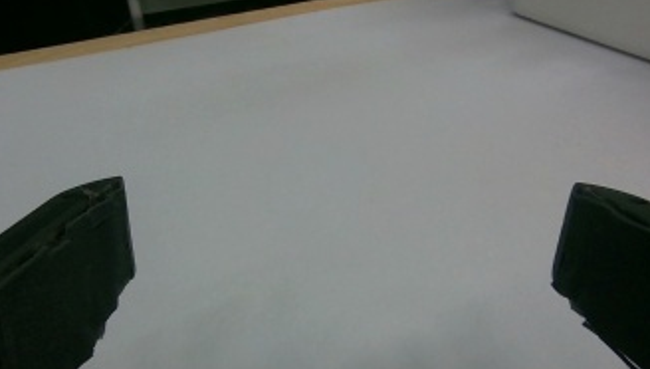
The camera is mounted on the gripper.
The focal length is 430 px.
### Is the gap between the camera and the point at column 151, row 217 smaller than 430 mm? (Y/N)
Y

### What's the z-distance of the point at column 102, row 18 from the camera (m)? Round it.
about 1.56 m

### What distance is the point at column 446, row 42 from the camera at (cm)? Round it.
about 41 cm

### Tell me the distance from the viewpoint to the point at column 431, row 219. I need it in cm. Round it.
about 22 cm

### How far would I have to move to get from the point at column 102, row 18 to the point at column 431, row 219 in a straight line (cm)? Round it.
about 173 cm

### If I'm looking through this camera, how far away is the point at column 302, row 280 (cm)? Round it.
about 19 cm

